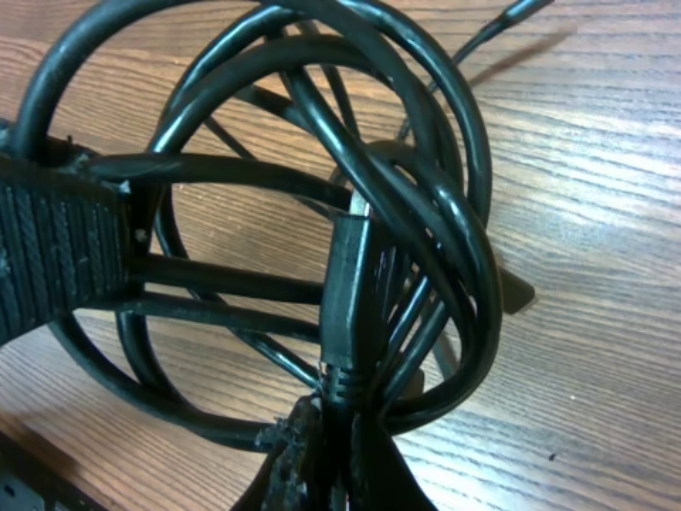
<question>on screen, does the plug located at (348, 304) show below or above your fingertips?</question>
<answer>above</answer>
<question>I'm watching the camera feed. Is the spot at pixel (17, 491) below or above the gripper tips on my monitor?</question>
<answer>below</answer>
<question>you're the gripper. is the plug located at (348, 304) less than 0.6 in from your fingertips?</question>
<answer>no</answer>
